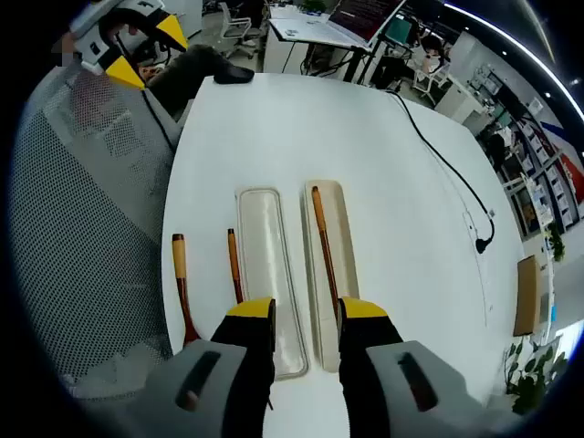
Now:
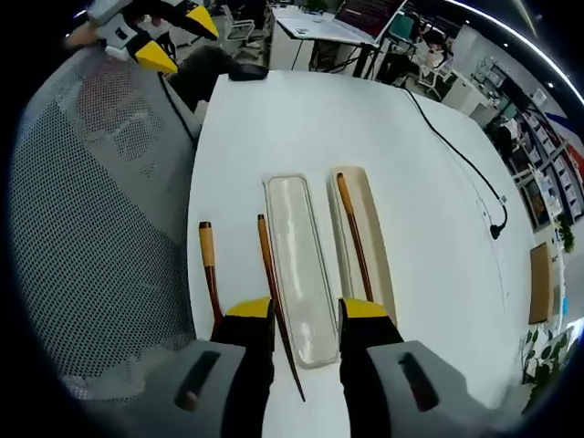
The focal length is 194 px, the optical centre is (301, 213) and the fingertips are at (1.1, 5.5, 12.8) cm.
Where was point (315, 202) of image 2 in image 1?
[286, 216]
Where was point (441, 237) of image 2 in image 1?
[420, 251]
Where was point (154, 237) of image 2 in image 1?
[136, 238]
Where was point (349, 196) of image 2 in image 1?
[322, 210]
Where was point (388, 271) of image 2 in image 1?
[356, 286]
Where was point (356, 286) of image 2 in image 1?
[323, 300]
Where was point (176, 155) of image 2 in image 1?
[158, 159]
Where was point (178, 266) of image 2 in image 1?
[156, 270]
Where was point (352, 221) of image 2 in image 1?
[324, 236]
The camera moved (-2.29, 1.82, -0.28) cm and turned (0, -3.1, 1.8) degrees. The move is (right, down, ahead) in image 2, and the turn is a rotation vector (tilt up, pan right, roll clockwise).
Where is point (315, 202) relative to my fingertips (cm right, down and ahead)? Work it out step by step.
In image 1: (286, 216)
Lens distortion: small
Without the rotation = (286, 216) rotated by (0, 3.1, -1.8) degrees = (297, 216)
Disparity in x = 297 − 315 = -18 px
Pixels from centre = 297 − 301 = -4 px
Depth = (focal length × move right − pixels from centre × move ahead) ÷ disparity = (194 × (-2.29) − (-4) × (-0.28)) ÷ (-18) = (-444.26 − 1.12) ÷ (-18) = -445.38 ÷ (-18) = 24.7 cm
Right of the camera = (x − centre x) × depth ÷ focal length = (315 − 301) × 24.7 ÷ 194 = 1.8 cm
Down from the camera = (y − centre y) × depth ÷ focal length = (202 − 213) × 24.7 ÷ 194 = -1.4 cm
Offset = (right, down, depth) − fingertips = (1.8, -1.4, 24.7) − (1.1, 5.5, 12.8) = (0.7, -6.9, 11.9) cm
Would the fingertips close on that exact spot? no
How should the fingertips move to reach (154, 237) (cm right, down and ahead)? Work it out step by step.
In image 1: (136, 238)
Lens distortion: too large to triangulate
Depth ≈ 18.4 cm
Right of the camera ≈ -17.9 cm
Down from the camera ≈ 2.9 cm
Offset = (right, down, depth) − fingertips = (-17.9, 2.9, 18.4) − (1.1, 5.5, 12.8) = (-19.0, -2.6, 5.6) cm
Would the fingertips close on that exact spot? no
